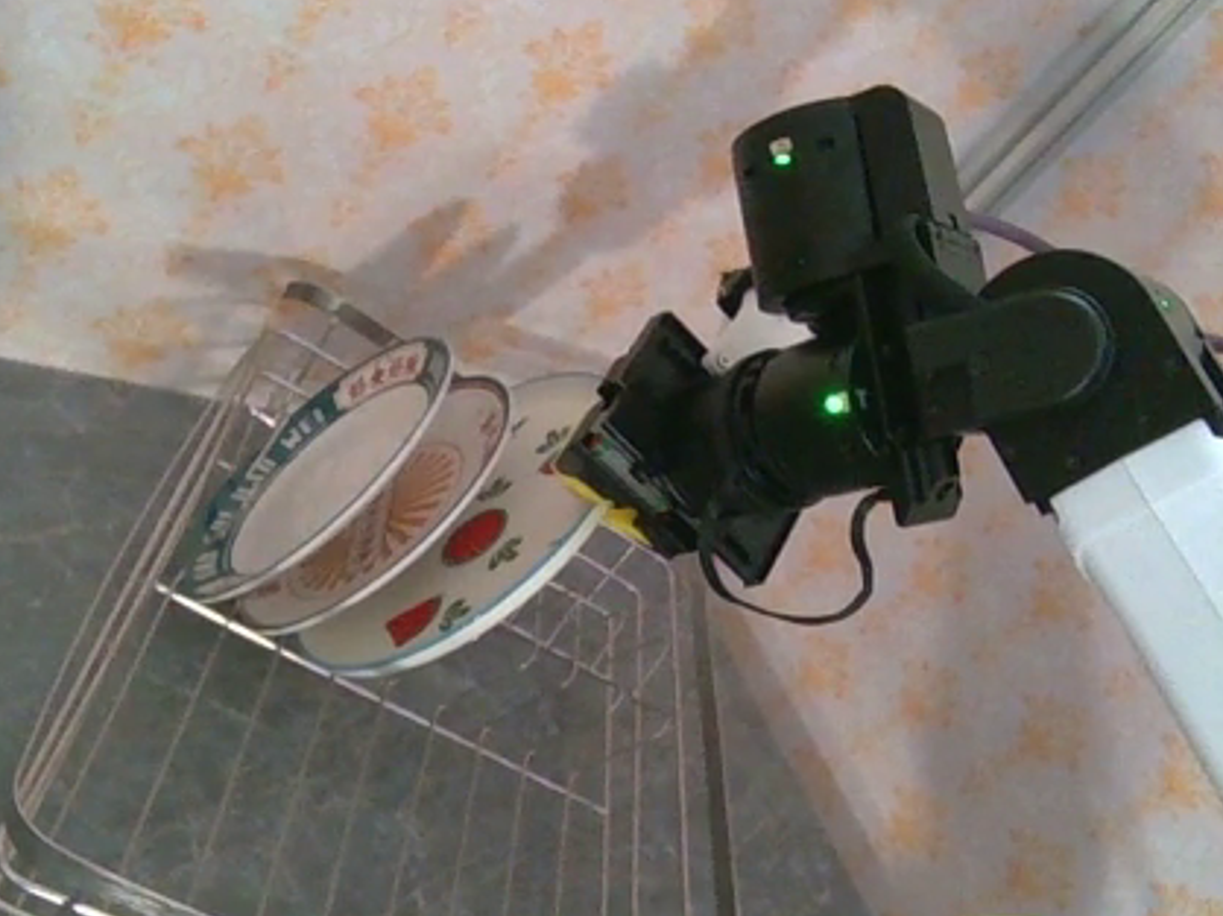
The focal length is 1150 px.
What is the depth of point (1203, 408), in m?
0.312
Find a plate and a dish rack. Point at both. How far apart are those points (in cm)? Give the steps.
Plate: pixel (449, 466), depth ≈ 55.7 cm
Dish rack: pixel (463, 856), depth ≈ 60.6 cm
Gap across the image ≈ 20.1 cm
Depth gap = 60.6 - 55.7 = 4.9 cm
Total distance = √(gap across the image² + depth gap²) = √(20.1² + 4.9²) = 20.7 cm
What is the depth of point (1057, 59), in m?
0.780
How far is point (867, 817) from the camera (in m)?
0.879
